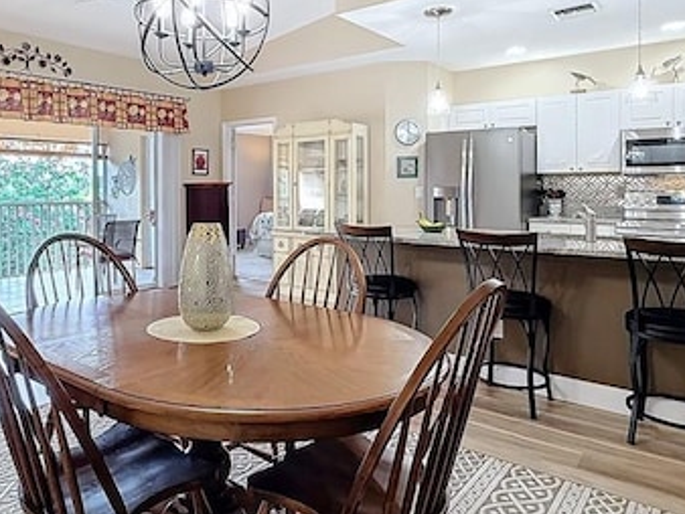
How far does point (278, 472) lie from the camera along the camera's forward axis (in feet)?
5.41

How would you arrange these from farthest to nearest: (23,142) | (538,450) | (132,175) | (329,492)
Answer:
(132,175) → (23,142) → (538,450) → (329,492)

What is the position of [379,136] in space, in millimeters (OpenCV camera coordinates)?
(341, -1200, 5910)

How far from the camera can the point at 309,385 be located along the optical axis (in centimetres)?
148

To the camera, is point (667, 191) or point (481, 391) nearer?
point (481, 391)

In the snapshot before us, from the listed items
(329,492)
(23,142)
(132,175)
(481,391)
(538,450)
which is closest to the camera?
(329,492)

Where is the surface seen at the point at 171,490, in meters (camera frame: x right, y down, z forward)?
(-0.45, 0.59, 1.56)

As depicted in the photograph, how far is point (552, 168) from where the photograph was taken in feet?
18.3

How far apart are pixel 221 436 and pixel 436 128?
17.0 feet

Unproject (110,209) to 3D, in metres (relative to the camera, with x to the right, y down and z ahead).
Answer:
(-2.42, -0.49, 5.92)

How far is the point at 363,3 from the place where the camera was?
3.89 metres

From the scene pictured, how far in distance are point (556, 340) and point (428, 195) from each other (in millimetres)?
2428

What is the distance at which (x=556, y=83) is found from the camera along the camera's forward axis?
5732 mm

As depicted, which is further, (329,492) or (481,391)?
(481,391)

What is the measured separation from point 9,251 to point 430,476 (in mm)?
5065

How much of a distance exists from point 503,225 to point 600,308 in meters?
2.11

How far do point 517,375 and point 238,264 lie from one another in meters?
5.40

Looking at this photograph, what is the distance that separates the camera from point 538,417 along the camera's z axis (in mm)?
3407

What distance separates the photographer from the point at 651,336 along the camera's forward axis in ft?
9.73

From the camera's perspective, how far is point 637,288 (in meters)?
3.30

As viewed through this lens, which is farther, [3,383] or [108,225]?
[108,225]

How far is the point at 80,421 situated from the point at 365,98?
17.0 feet

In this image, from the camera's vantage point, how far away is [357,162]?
5898 millimetres
